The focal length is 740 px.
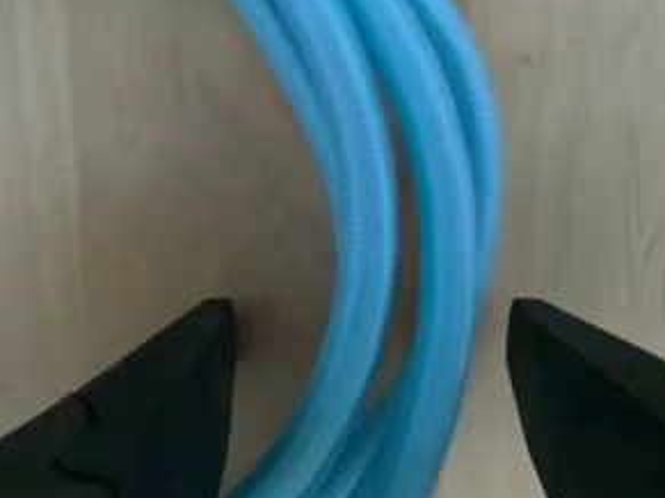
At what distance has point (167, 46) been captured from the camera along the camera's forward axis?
10.2cm

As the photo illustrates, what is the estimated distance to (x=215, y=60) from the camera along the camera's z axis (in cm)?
10.4

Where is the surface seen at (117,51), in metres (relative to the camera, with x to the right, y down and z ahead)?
(-0.030, -0.028, 0.102)

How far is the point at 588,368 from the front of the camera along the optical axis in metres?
0.085

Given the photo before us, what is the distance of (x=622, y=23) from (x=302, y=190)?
5.4 centimetres

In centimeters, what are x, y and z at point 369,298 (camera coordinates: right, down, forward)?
(0.5, 0.6, 9.8)

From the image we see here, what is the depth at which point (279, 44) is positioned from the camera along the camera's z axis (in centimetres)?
9.4

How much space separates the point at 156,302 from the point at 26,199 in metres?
0.024

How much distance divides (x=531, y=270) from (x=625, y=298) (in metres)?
0.016

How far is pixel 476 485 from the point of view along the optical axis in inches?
4.84

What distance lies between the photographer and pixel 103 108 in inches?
4.05

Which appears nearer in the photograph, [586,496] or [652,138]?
[586,496]

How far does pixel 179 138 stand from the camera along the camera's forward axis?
0.105m

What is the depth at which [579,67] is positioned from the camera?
0.363 ft

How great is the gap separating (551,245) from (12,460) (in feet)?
0.273

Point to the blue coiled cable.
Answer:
(421, 119)

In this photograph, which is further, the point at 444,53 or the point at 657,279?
the point at 657,279
